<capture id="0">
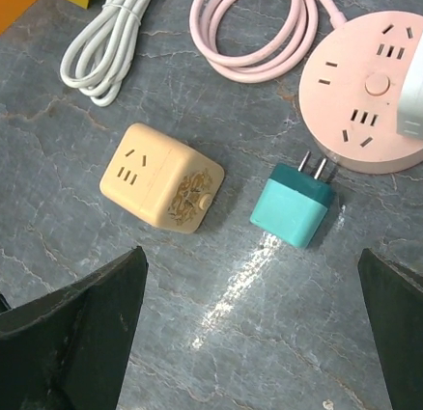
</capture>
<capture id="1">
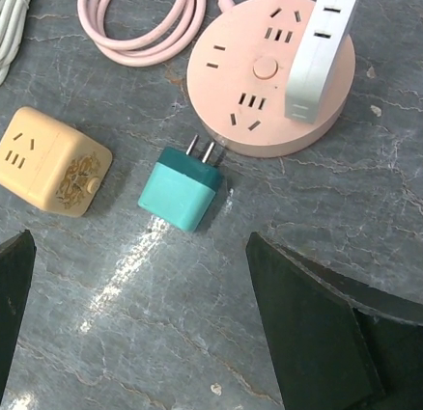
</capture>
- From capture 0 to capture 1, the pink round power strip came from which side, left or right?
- Right.
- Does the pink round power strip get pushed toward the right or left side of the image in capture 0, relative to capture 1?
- Right.
